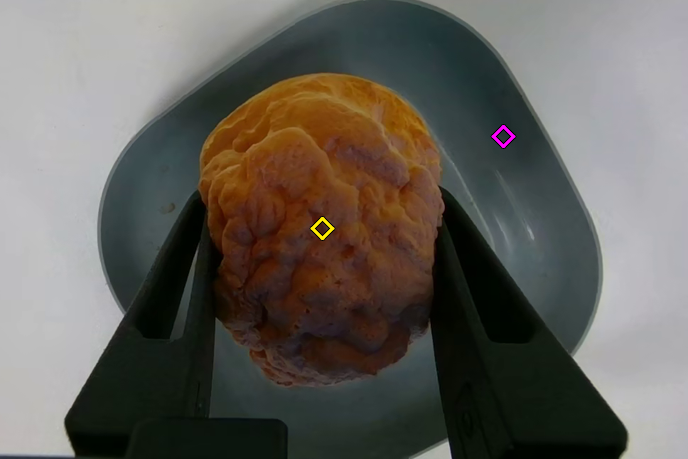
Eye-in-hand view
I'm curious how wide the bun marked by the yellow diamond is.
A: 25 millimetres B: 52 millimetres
B
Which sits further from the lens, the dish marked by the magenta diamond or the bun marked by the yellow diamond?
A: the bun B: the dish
B
